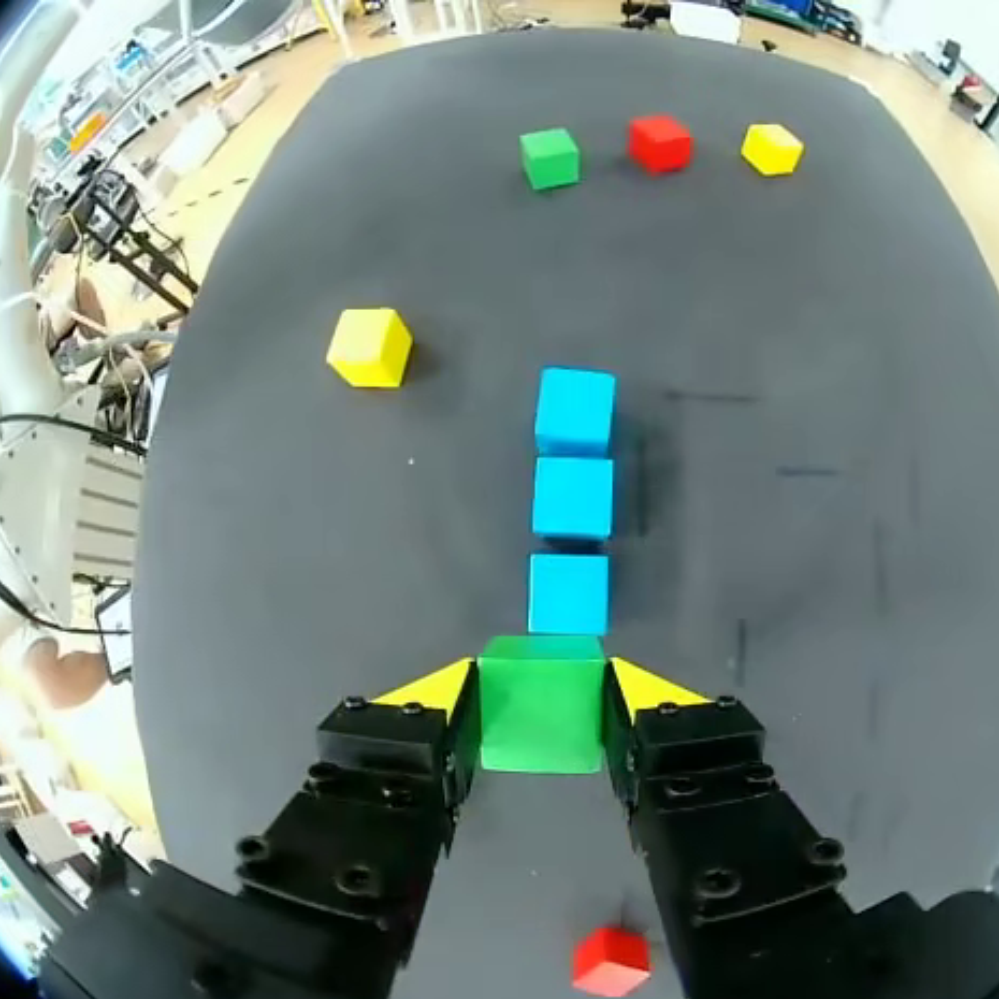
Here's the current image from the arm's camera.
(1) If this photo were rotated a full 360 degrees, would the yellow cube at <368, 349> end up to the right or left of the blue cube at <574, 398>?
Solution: left
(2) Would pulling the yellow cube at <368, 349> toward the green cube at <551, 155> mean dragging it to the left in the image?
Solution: no
